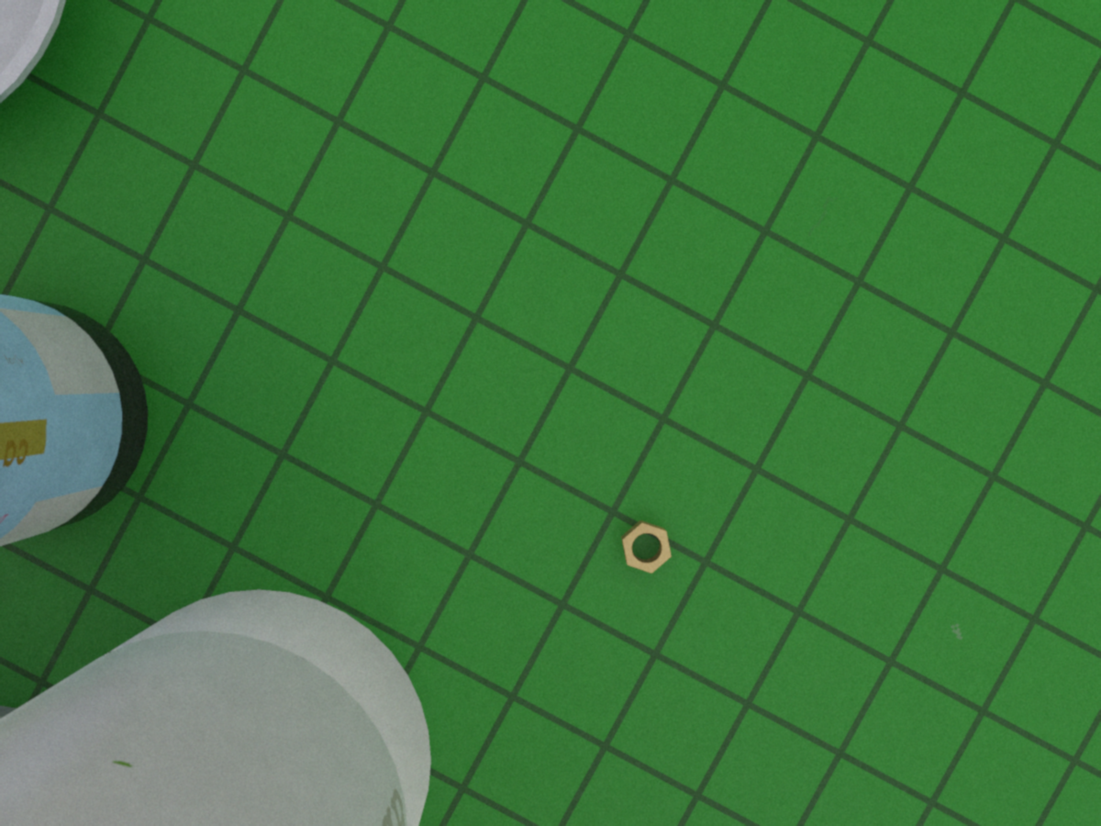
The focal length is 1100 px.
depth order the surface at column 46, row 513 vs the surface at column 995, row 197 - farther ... The surface at column 995, row 197
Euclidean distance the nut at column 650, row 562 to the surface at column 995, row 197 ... 11 centimeters
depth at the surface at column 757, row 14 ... 24 centimeters
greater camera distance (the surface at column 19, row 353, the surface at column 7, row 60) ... The surface at column 7, row 60
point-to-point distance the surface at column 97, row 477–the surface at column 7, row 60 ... 9 centimeters
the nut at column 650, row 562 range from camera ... 24 centimeters
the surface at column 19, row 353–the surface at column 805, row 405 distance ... 16 centimeters
